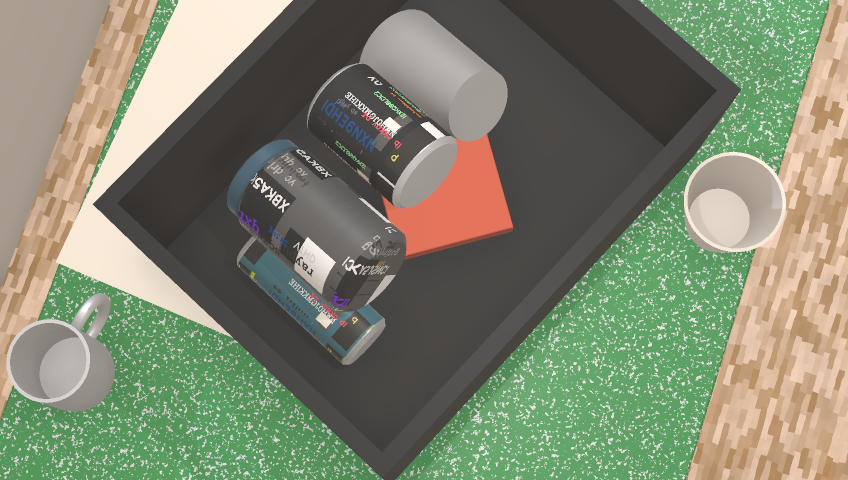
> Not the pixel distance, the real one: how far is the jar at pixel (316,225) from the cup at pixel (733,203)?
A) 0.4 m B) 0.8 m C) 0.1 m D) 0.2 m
A
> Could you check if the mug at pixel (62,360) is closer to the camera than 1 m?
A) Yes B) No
B
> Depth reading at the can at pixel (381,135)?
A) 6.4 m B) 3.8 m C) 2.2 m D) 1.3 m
D
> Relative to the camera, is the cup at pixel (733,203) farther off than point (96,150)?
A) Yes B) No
B
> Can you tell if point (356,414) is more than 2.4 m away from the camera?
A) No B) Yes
A
